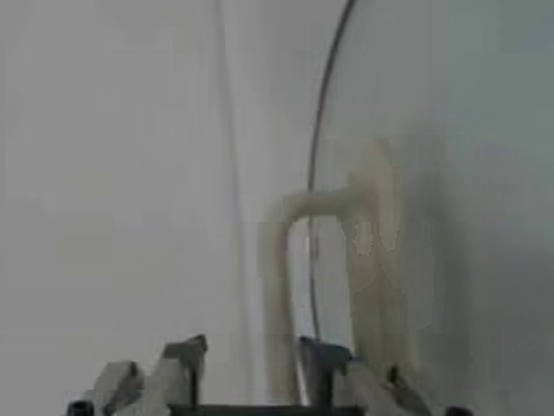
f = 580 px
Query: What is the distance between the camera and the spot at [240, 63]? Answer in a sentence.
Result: In camera coordinates, the spot at [240, 63] has a depth of 497 millimetres.
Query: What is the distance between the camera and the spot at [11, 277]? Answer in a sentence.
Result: In camera coordinates, the spot at [11, 277] has a depth of 496 millimetres.
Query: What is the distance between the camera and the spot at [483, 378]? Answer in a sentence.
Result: In camera coordinates, the spot at [483, 378] has a depth of 210 millimetres.
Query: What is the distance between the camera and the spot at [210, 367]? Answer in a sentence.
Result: In camera coordinates, the spot at [210, 367] has a depth of 548 millimetres.
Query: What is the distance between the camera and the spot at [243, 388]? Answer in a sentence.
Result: In camera coordinates, the spot at [243, 388] has a depth of 555 millimetres.
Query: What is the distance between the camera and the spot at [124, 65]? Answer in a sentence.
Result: In camera coordinates, the spot at [124, 65] has a depth of 541 millimetres.
